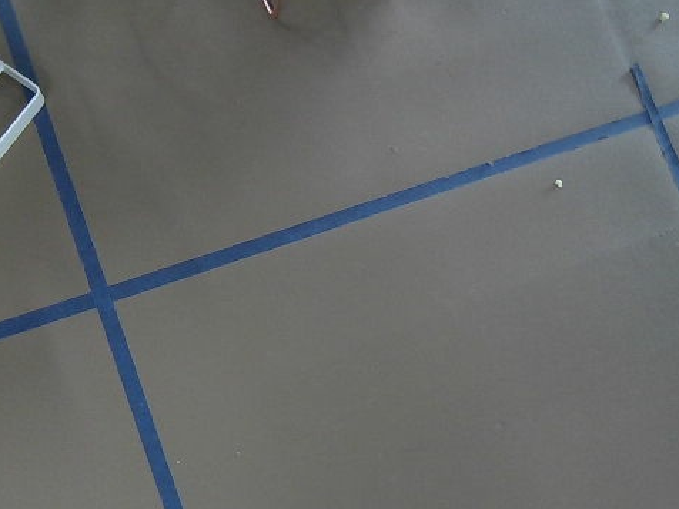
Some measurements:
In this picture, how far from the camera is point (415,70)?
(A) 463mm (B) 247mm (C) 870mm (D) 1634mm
(A) 463mm
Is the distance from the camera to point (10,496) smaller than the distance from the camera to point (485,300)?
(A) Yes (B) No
(A) Yes
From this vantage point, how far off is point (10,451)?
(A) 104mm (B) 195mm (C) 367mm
(C) 367mm
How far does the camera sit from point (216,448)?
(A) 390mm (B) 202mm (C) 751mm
(A) 390mm
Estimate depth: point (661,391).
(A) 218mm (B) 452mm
(B) 452mm
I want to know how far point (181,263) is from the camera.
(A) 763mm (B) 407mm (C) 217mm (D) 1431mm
(B) 407mm
